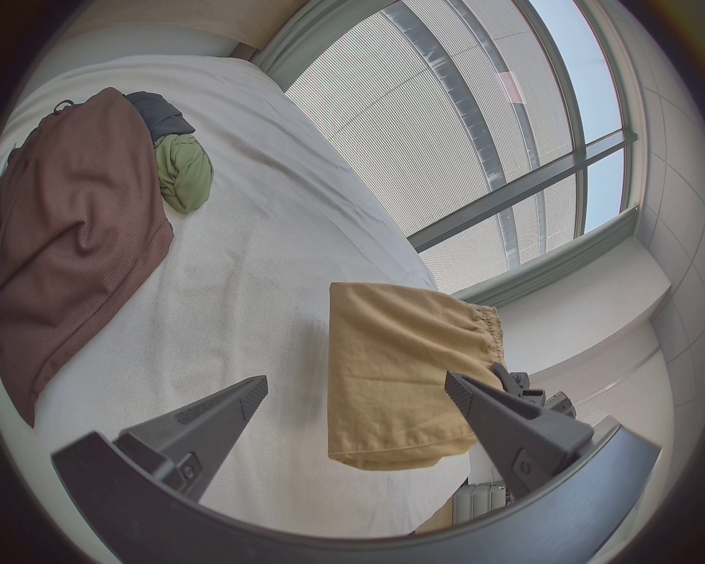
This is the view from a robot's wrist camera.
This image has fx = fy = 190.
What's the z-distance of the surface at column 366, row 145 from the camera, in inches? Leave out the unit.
39
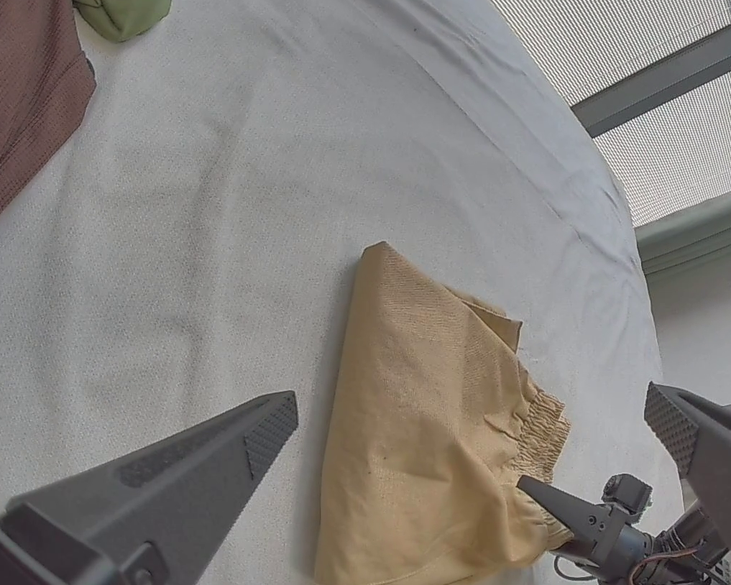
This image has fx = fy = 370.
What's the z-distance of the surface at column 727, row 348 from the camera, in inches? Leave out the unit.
51
